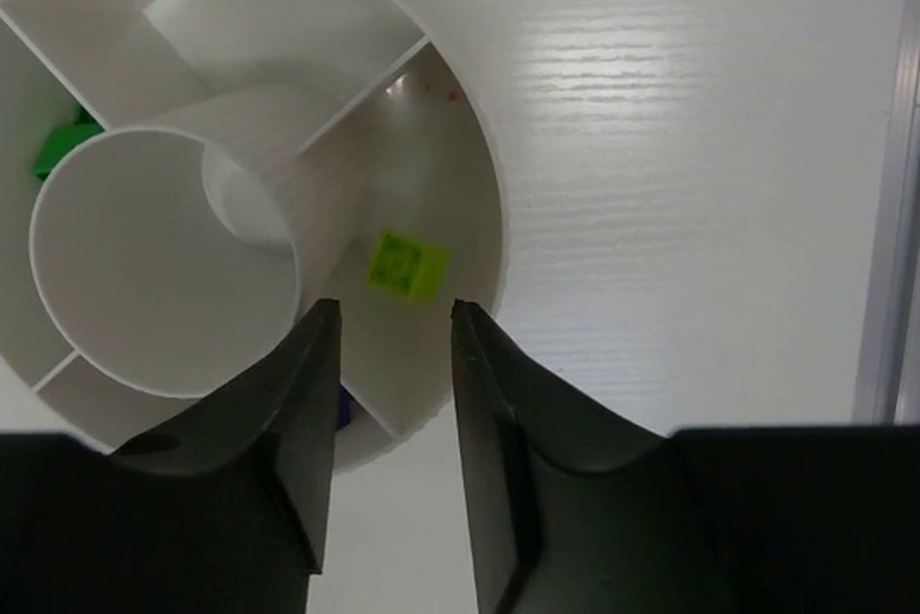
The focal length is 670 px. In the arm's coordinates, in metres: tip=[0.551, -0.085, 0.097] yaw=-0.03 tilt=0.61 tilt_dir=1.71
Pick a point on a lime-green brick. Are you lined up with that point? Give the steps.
Lime-green brick: pixel (408, 266)
Going straight down, the gripper lands at: (427, 212)
Offset right in the picture ≈ -0.006 m
Offset up in the picture ≈ -0.016 m
Picture right, in the arm's axes = (cos(yaw), sin(yaw)) = (cos(-0.03), sin(-0.03)) = (1.000, -0.030)
Picture up, in the arm's axes = (-sin(yaw), cos(yaw)) = (0.030, 1.000)
Move = offset right · picture right + offset up · picture up = -0.006 · (1.000, -0.030) + (-0.016) · (0.030, 1.000) = (-0.006, -0.016) m
New position = tip + move = (0.551, -0.085) + (-0.006, -0.016) = (0.545, -0.101) m
Length of the move = √((-0.006)² + (-0.016)²) = 0.017 m
Lined up (within 0.02 m)? 0.017 < 0.02, so yes
